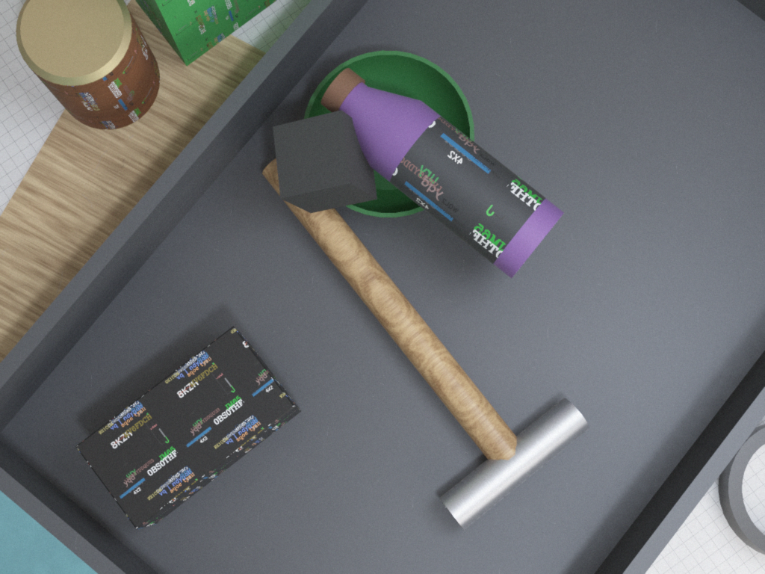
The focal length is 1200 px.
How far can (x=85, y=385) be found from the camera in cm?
83.7

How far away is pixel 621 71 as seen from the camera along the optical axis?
872 mm

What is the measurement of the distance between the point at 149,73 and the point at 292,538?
0.335 meters

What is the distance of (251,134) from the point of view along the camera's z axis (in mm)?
857

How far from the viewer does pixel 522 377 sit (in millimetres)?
839

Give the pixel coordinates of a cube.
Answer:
(322, 164)

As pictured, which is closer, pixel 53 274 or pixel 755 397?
pixel 755 397

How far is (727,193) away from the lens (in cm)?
85.9

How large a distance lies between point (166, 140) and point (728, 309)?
418mm

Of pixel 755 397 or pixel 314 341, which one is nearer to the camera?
pixel 755 397

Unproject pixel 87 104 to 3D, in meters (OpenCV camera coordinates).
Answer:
(-0.197, -0.122, 0.801)

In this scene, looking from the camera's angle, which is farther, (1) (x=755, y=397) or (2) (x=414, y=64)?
(2) (x=414, y=64)

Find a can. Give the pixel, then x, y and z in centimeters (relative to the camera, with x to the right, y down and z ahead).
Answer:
[90, 59], at (-18.5, -14.4, 76.0)

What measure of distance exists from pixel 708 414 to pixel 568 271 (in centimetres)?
13.9

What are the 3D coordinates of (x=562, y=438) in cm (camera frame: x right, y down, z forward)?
(12.1, 10.2, 80.8)

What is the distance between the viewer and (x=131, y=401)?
83.5 cm

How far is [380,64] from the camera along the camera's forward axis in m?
0.843

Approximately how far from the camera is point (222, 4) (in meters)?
0.822

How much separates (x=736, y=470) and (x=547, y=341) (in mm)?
153
